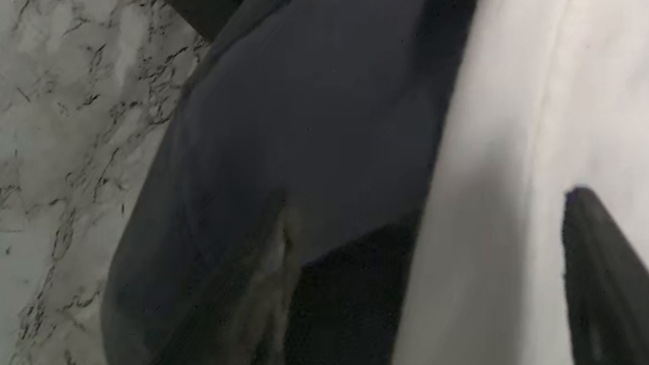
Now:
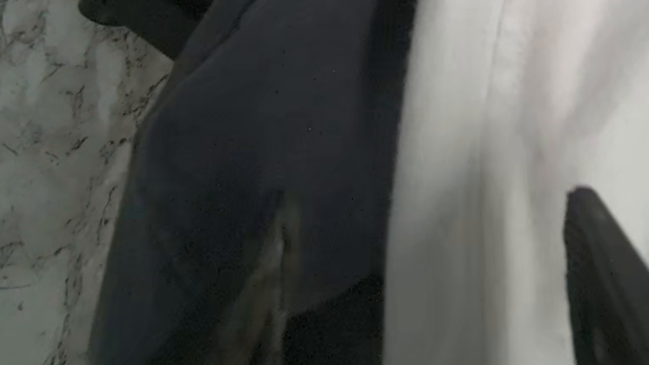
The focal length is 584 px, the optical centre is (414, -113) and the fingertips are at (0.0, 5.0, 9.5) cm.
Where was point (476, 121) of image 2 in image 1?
[526, 118]
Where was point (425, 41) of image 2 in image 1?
[486, 34]
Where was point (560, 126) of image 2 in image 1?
[603, 137]
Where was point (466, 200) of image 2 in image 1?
[504, 194]
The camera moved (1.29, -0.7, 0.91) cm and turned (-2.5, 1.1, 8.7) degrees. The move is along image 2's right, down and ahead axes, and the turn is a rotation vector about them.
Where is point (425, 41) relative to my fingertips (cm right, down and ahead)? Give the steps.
In image 1: (486, 34)
Lens distortion: small
Without the rotation = (486, 34) rotated by (2.5, -1.1, -8.7) degrees = (493, -5)
Disparity in x = 493 - 425 = 68 px
Pixels from centre = 493 - 414 = 79 px
Depth = (focal length * move right - pixels from centre * move ahead) / disparity = (584 * 1.29 - 79 * 0.91) / 68 = (753.36 - 71.89) / 68 = 681.47 / 68 = 10.0 cm
Right of the camera = (x - centre x) * depth / focal length = (425 - 414) * 10.0 / 584 = 0.2 cm
Down from the camera = (y - centre y) * depth / focal length = (41 - (-113)) * 10.0 / 584 = 2.6 cm
From the fingertips = (right, down, depth) - fingertips = (0.2, 2.6, 10.0) - (0.0, 5.0, 9.5) = (0.2, -2.4, 0.5) cm
Between the fingers? no
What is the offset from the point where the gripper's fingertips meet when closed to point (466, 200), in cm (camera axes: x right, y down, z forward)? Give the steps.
In image 1: (504, 194)
Lens distortion: small
Without the rotation = (504, 194) rotated by (2.5, -1.1, -8.7) degrees = (533, 146)
Disparity in x = 533 - 466 = 67 px
Pixels from centre = 533 - 414 = 119 px
Depth = (focal length * move right - pixels from centre * move ahead) / disparity = (584 * 1.29 - 119 * 0.91) / 67 = (753.36 - 108.29) / 67 = 645.07 / 67 = 9.6 cm
Right of the camera ~ 0.9 cm
Down from the camera ~ 4.8 cm
From the fingertips = (right, down, depth) - fingertips = (0.9, 4.8, 9.6) - (0.0, 5.0, 9.5) = (0.9, -0.2, 0.1) cm
Between the fingers? yes
